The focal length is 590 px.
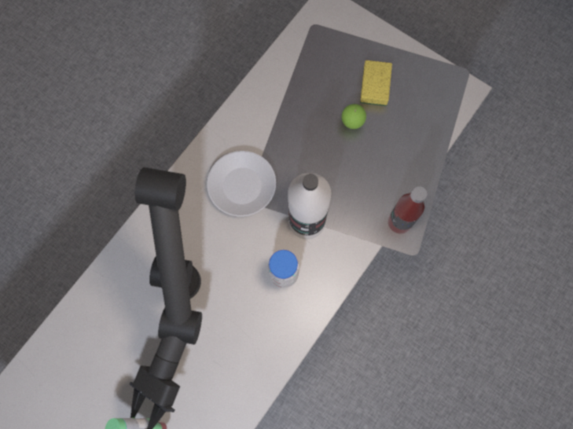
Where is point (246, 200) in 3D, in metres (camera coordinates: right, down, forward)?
(-0.097, -0.033, 1.441)

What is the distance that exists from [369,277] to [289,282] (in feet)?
3.221

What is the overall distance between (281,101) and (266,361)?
25.35 inches

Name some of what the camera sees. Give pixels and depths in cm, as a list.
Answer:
- plate [241,183]: 145.2 cm
- sponge [376,82]: 148.6 cm
- jar [284,268]: 126.6 cm

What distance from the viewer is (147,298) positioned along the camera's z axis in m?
1.387

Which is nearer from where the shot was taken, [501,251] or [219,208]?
[219,208]

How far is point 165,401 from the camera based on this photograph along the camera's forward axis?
1183 millimetres

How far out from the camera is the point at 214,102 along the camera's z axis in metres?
2.446

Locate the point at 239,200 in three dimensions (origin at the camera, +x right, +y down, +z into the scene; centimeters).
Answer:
(-11.4, -3.3, 144.1)

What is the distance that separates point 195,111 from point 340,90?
105.7 centimetres

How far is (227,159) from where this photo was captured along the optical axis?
145.2 centimetres

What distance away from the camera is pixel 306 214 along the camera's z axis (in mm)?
1196

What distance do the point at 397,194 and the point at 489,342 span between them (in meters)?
1.022

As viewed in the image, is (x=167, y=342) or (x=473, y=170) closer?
(x=167, y=342)

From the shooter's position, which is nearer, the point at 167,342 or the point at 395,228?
the point at 167,342

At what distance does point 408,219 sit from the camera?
129.1 cm

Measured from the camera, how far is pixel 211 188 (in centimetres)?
143.4

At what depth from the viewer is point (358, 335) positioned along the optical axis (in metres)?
2.194
